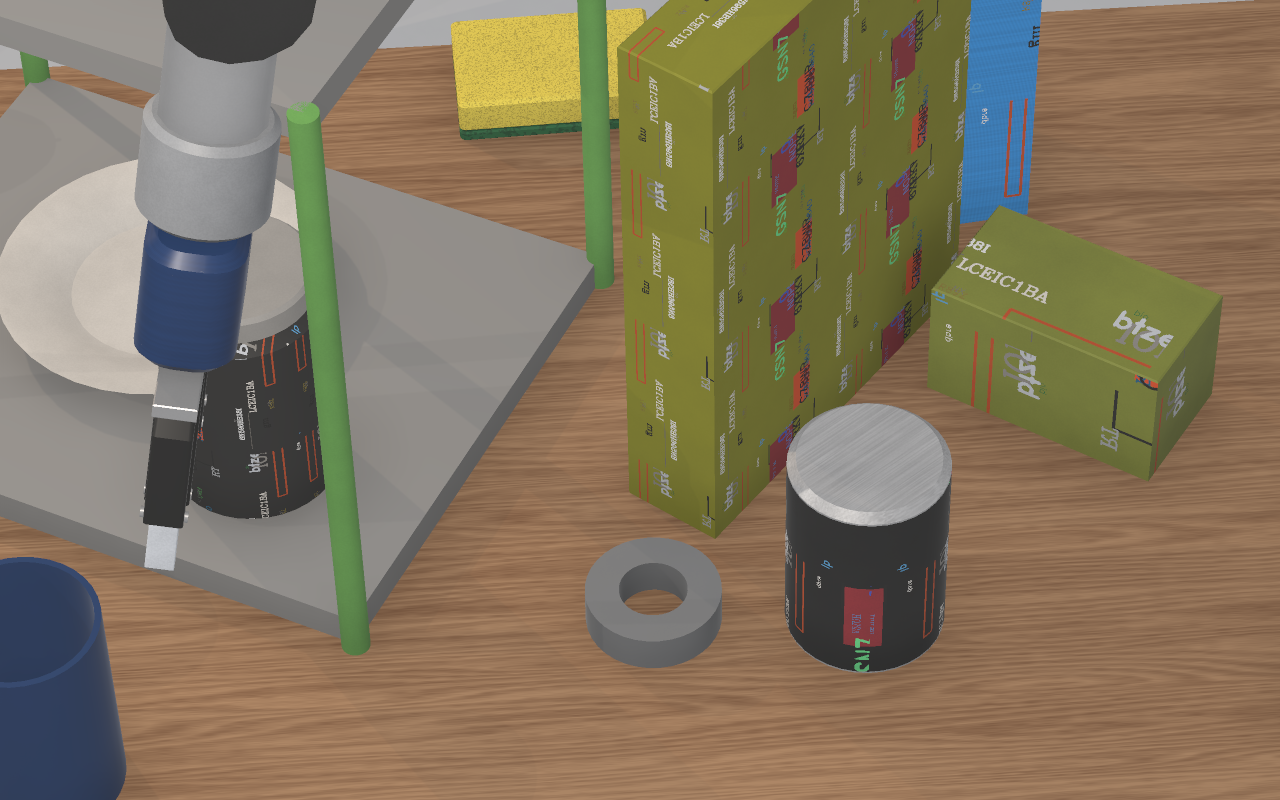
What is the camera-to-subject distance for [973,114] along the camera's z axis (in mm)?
2139

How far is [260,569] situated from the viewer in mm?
2020

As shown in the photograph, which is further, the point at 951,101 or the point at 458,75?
the point at 458,75

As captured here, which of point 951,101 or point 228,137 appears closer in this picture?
point 228,137

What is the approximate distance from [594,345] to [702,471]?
0.467ft

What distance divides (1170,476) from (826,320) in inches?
7.23

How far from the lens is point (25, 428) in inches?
82.06

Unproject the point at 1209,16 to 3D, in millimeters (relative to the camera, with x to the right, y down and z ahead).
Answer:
(302, -203, 2299)

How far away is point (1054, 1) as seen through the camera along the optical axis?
3.275 m

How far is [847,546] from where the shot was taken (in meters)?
1.926

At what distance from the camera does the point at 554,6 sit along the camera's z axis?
328.1 cm

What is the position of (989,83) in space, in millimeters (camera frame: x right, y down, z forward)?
(171, -155, 2126)

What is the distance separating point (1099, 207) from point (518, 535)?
0.364 m

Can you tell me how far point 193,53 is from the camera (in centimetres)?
158.7

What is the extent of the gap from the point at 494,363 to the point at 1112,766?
37.2cm

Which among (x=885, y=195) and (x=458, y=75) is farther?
(x=458, y=75)

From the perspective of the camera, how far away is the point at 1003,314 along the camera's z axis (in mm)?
2052
